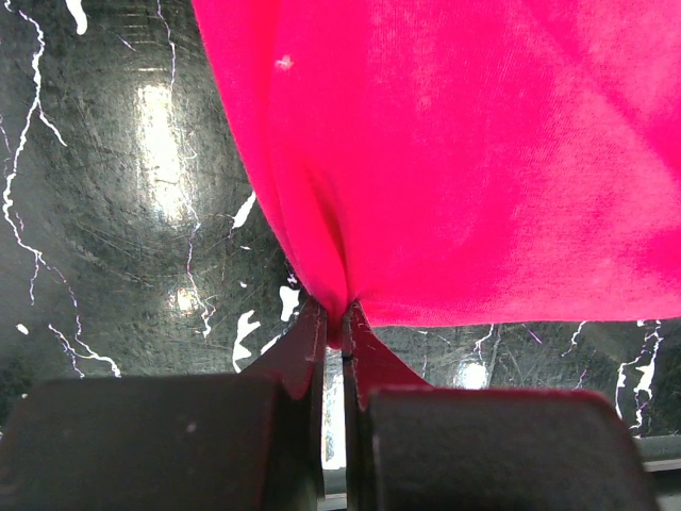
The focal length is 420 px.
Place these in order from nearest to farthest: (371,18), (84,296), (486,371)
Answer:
(371,18)
(84,296)
(486,371)

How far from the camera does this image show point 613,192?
0.443ft

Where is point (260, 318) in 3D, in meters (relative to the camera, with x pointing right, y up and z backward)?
(-0.030, -0.022, -0.154)

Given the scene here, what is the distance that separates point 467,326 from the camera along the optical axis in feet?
0.548

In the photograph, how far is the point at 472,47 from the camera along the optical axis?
11.5cm

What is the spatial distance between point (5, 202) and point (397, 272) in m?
0.125

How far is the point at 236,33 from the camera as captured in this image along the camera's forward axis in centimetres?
11.1

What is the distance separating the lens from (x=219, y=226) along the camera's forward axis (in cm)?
13.9

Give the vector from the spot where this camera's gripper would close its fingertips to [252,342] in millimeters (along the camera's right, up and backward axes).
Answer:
(-32, -12, -9)

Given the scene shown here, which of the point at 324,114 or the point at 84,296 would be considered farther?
the point at 84,296

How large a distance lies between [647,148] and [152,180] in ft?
0.522

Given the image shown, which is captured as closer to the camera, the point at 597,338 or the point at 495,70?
the point at 495,70

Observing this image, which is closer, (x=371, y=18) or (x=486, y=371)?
(x=371, y=18)

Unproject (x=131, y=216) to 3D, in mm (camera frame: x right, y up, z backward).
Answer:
(-68, 14, -134)

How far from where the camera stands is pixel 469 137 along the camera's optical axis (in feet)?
0.407

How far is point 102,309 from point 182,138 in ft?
0.221

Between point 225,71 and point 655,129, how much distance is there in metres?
0.135

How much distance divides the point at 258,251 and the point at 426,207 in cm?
5.9

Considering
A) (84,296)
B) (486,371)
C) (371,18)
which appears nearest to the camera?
(371,18)

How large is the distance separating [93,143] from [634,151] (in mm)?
170

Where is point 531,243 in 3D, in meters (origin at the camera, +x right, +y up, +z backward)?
(0.063, 0.005, -0.138)

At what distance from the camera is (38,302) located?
0.141m

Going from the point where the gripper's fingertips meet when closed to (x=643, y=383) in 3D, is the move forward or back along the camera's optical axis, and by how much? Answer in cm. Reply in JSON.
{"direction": "forward", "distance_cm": 4.3}

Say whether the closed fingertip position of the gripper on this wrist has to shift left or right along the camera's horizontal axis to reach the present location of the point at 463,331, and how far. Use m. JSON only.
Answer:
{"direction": "right", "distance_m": 0.051}

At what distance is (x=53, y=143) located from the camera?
12.2cm

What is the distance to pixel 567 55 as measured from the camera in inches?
4.69

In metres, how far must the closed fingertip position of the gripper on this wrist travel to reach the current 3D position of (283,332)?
0.024
